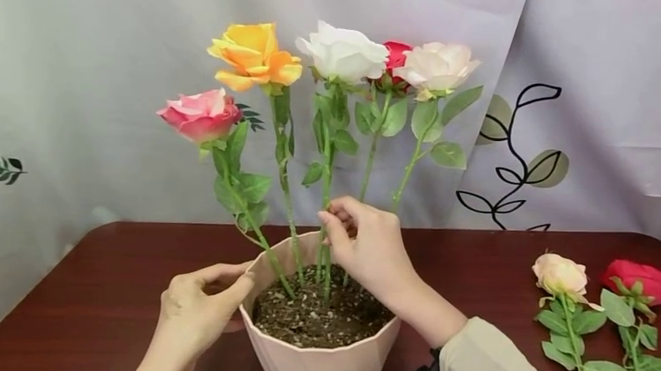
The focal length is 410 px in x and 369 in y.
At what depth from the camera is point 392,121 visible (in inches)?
18.25

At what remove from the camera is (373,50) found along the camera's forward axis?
1.207ft

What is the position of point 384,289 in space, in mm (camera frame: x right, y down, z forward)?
(48, 101, 362)

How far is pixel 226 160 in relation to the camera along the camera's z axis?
1.366ft

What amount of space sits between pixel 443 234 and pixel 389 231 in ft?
1.223

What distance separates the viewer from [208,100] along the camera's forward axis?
0.383 m

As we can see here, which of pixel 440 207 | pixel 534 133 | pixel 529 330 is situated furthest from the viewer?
pixel 440 207

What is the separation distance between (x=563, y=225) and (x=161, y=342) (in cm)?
64.9

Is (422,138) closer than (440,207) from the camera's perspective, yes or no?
Yes

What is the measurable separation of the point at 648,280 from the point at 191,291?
584 mm

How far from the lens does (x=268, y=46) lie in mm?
389

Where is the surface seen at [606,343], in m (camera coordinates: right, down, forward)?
(0.358, 0.228, 0.514)

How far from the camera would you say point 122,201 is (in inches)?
28.02

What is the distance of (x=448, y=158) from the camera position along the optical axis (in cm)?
44.6

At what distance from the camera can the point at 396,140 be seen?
24.63 inches

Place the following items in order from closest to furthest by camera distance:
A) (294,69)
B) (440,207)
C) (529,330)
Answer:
(294,69) → (529,330) → (440,207)

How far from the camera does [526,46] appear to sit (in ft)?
1.660

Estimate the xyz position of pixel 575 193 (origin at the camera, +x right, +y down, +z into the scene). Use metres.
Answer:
(0.404, 0.015, 0.639)

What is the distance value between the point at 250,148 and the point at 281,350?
365 mm

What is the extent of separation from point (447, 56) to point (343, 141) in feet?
0.471

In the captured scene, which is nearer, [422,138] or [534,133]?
[422,138]

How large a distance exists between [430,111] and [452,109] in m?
0.029
